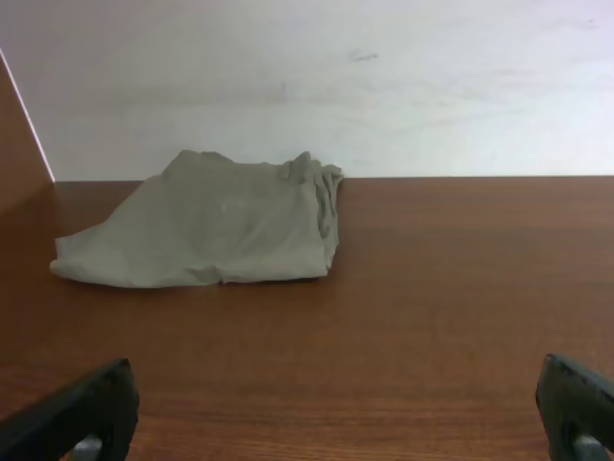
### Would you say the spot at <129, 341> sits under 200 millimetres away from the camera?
Nope.

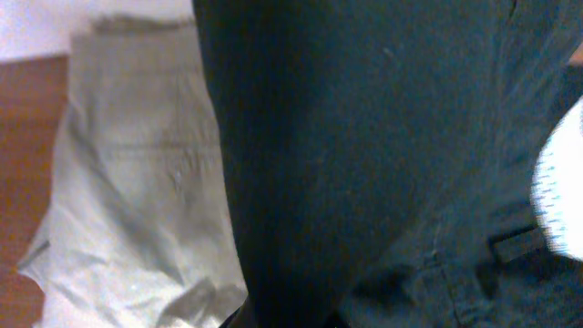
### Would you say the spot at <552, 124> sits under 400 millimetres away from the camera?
Yep.

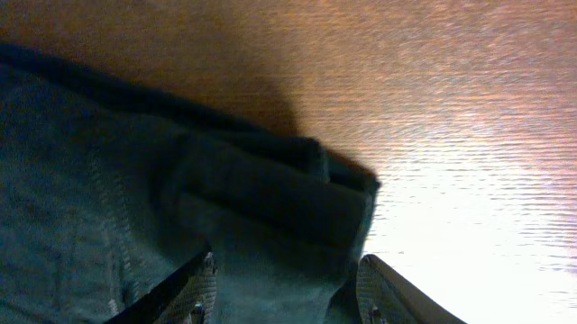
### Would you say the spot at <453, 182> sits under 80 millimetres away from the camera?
Nope.

